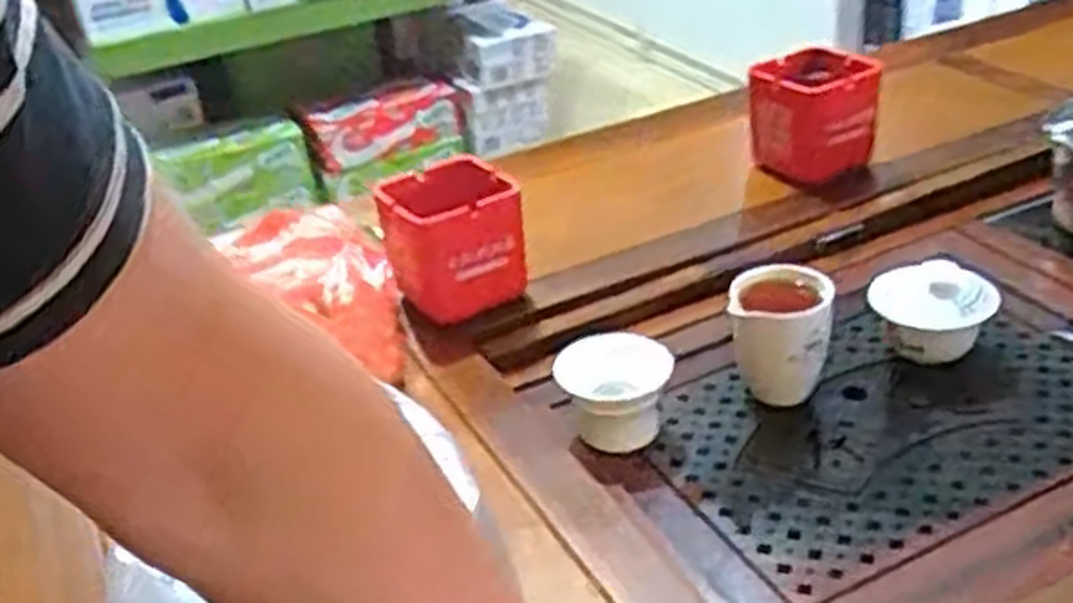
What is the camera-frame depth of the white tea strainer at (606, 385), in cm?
79.8
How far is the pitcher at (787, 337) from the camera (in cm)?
80.8
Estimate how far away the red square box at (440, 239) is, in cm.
90.4
